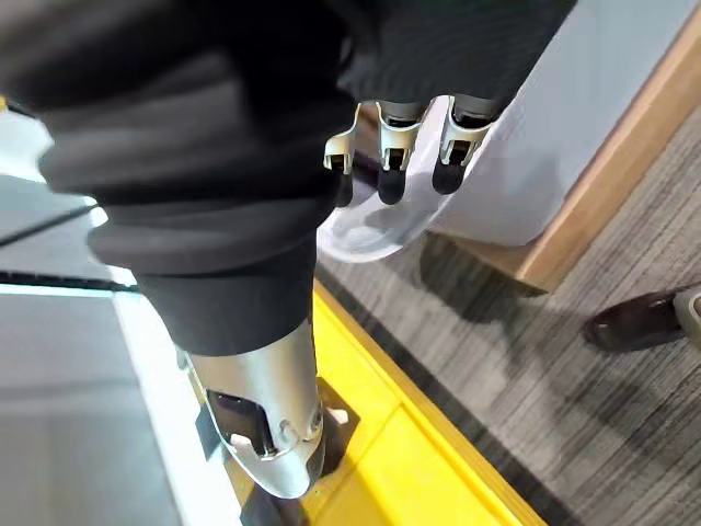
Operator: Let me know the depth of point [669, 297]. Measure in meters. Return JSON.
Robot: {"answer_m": 0.429}
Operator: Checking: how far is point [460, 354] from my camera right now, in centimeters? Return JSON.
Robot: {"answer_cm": 61.4}
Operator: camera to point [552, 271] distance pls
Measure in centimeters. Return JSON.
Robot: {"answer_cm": 45.7}
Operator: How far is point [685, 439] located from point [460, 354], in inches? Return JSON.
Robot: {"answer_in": 11.9}
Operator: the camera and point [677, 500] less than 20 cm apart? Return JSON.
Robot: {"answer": false}
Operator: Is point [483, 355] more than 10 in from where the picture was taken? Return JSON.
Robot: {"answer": true}
